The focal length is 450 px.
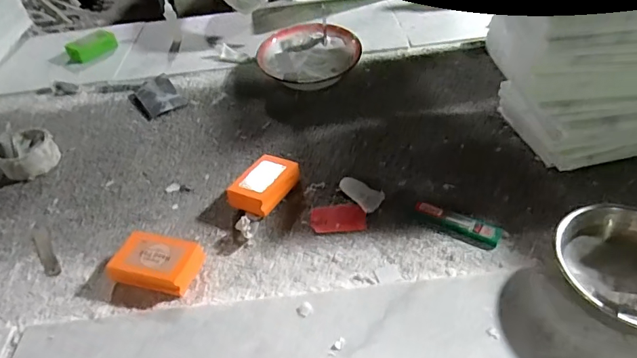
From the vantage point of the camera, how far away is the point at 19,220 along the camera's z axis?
0.630 metres

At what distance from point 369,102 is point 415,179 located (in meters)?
0.211

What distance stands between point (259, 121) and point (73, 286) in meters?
0.377

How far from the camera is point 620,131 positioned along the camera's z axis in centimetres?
57.9

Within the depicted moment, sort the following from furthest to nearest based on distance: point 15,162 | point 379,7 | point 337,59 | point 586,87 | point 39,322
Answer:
point 379,7 > point 337,59 > point 15,162 > point 586,87 > point 39,322

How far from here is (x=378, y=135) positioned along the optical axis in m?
0.709

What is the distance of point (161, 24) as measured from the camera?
1047mm

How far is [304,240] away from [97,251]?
266 millimetres

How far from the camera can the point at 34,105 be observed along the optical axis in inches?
33.83

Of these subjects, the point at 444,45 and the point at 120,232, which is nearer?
the point at 120,232

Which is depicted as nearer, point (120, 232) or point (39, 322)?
point (39, 322)

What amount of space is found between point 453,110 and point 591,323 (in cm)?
40.0

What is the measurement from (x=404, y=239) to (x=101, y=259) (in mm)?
379

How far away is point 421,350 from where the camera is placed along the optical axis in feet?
1.420

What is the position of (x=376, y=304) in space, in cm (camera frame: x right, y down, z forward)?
(6.1, 13.2, 47.3)

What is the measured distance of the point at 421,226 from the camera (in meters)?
0.560

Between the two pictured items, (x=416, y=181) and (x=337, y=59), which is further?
(x=337, y=59)

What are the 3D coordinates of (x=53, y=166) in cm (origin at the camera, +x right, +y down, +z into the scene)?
(-42.0, -2.0, 70.9)

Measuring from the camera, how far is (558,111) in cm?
57.3

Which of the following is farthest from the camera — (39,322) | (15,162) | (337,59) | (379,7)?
(379,7)

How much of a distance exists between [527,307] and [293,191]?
32.3 cm

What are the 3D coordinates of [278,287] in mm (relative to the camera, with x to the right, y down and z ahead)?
(-45, 123, 511)

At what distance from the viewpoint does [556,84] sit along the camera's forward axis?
1.844ft
